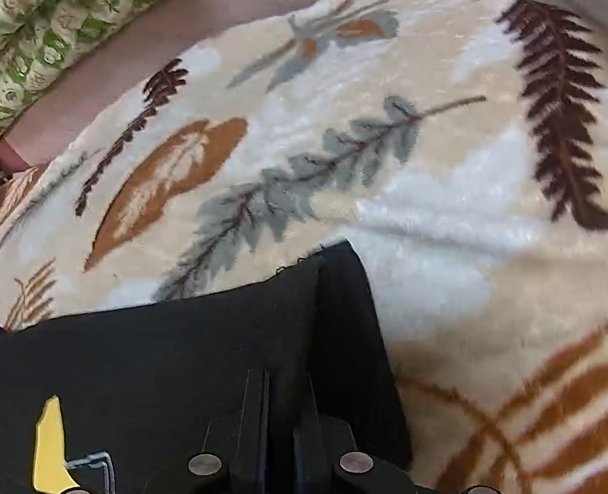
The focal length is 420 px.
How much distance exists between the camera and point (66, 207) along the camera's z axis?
383 millimetres

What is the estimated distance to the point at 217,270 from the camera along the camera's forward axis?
0.224m

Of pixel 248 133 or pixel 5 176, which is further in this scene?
pixel 5 176

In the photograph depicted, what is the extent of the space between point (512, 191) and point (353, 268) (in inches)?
3.14

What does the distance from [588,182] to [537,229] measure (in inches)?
1.48

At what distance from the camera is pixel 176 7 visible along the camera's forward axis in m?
0.402

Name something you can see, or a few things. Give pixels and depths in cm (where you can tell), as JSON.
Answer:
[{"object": "blanket", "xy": [533, 215], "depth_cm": 15.6}, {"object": "pants", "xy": [162, 385]}]

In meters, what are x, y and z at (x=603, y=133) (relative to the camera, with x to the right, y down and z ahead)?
(0.147, -0.057, 0.159)

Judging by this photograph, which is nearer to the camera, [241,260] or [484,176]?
[484,176]

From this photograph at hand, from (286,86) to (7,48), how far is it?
0.363 metres

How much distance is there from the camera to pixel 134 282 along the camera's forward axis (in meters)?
0.256

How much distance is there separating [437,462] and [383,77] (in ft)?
0.739

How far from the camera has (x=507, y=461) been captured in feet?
0.360

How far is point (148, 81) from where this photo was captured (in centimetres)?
45.1

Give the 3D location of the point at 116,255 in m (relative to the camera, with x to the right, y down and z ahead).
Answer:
(-0.137, 0.005, 0.283)

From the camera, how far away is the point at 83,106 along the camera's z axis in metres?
0.483

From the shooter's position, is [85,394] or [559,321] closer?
[559,321]

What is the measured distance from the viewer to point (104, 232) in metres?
0.310
